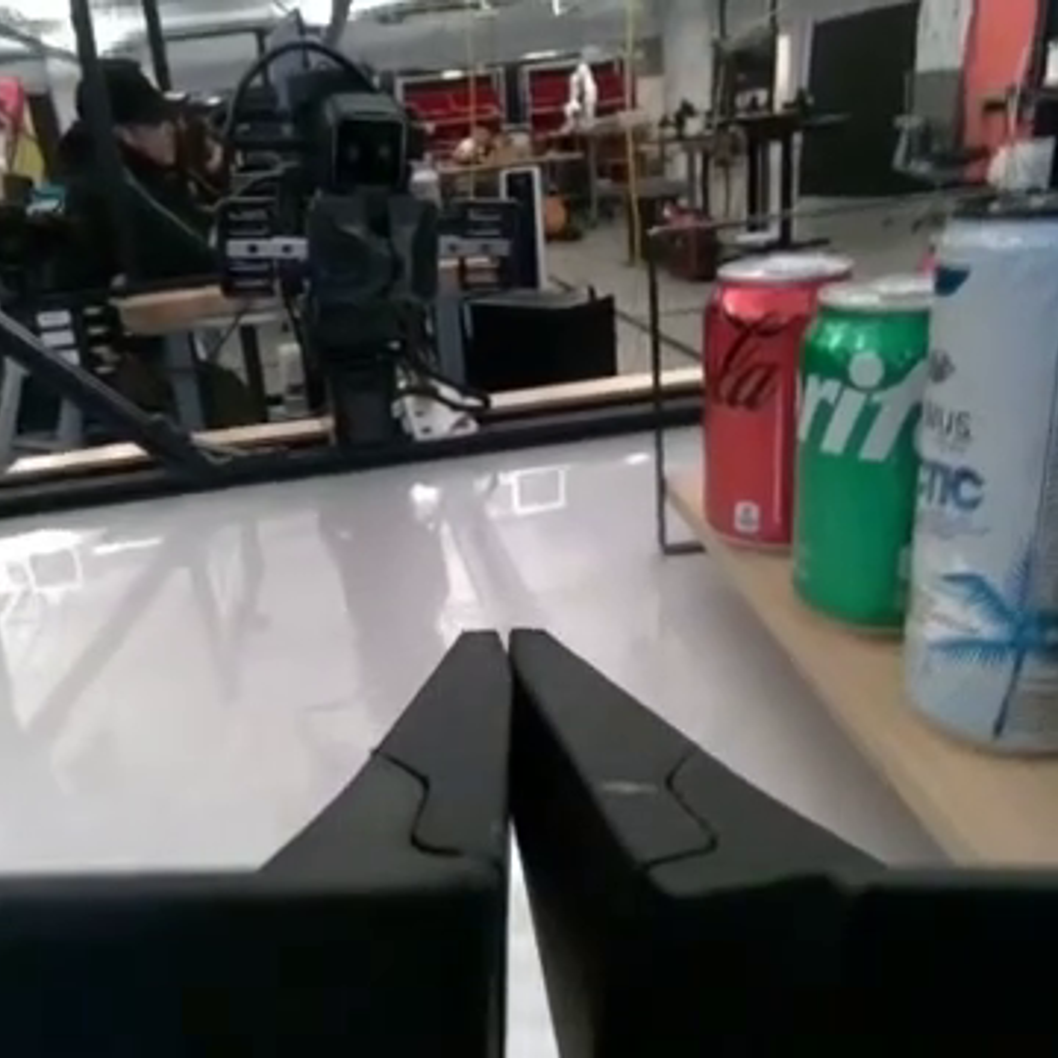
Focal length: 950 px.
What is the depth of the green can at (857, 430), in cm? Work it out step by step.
True size ≈ 12.1 cm
Edges: (843, 620), (869, 283)
Size in the image = √((869 − 843)² + (620 − 283)²) = 338 px
Distance from the camera = focal length × true size ÷ size in the image = 950 × 12.1 ÷ 338 = 34.0 cm
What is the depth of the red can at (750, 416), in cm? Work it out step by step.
True size ≈ 12.6 cm
Edges: (723, 536), (787, 255)
Size in the image = √((787 − 723)² + (536 − 255)²) = 288 px
Distance from the camera = focal length × true size ÷ size in the image = 950 × 12.6 ÷ 288 = 41.6 cm
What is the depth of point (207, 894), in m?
0.035
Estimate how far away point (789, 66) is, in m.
4.985
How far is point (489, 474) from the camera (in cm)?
71.3
